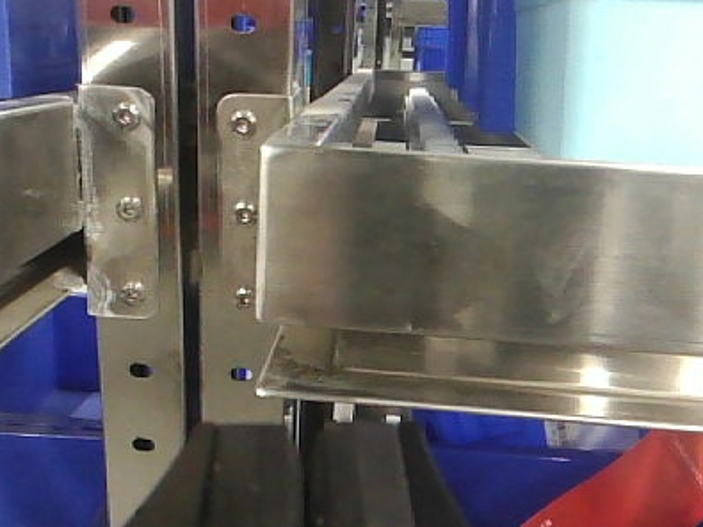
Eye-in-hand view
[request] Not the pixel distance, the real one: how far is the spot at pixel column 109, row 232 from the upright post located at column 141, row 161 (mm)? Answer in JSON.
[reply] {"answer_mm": 44}
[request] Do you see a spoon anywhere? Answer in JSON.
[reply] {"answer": false}
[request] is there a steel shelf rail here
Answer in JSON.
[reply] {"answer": true}
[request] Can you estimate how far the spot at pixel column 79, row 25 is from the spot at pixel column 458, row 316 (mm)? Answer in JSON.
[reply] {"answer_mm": 231}
